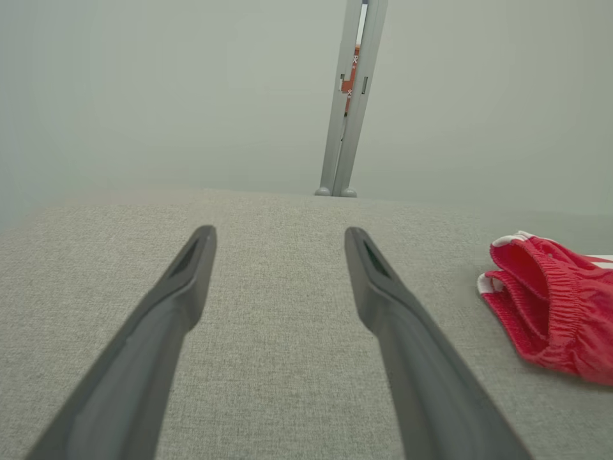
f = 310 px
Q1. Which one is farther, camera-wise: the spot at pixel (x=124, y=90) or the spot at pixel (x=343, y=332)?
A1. Measured from the camera, the farther of the spot at pixel (x=124, y=90) and the spot at pixel (x=343, y=332) is the spot at pixel (x=124, y=90).

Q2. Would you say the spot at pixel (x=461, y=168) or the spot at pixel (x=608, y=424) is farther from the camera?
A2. Of the spot at pixel (x=461, y=168) and the spot at pixel (x=608, y=424), the one sitting further away is the spot at pixel (x=461, y=168).

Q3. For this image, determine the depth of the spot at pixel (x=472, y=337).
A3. The distance from the camera to the spot at pixel (x=472, y=337) is 25.4 cm.

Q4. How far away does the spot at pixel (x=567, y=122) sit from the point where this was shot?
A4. Measured from the camera, the spot at pixel (x=567, y=122) is 76.5 cm away.

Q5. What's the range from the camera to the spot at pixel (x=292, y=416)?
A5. Looking through the camera, the spot at pixel (x=292, y=416) is about 18.8 cm away.

